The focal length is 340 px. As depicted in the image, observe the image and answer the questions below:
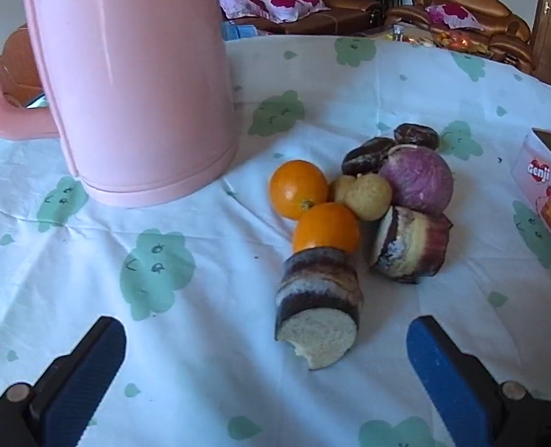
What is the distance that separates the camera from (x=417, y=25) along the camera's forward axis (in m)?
2.683

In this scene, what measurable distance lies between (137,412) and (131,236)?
0.114 metres

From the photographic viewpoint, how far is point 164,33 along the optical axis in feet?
0.557

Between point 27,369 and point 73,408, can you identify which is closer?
point 73,408

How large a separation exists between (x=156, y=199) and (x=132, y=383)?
13.0cm

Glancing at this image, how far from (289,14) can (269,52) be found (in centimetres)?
233.0

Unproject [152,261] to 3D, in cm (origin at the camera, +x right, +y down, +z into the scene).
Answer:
(-7.2, 2.2, 19.1)

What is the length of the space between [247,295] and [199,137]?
0.114 metres

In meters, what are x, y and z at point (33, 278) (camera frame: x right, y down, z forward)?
(-0.156, 0.036, 0.178)

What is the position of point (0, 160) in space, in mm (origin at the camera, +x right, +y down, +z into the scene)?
(-258, -60, 239)

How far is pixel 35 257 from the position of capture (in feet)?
0.624

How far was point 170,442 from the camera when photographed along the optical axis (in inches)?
4.69

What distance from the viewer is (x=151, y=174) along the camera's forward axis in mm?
217

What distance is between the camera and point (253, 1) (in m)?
2.012

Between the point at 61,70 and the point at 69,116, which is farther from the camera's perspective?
the point at 69,116

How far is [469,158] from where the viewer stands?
0.887ft

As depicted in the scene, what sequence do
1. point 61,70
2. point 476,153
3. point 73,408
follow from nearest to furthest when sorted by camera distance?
point 73,408, point 61,70, point 476,153

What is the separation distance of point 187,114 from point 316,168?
0.091 metres

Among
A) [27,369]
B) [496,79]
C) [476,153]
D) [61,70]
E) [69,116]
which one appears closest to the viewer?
[27,369]

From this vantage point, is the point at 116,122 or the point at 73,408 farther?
the point at 116,122

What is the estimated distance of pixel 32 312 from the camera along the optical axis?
0.529ft

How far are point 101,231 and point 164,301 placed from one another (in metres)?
0.080

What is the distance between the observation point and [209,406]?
133 millimetres
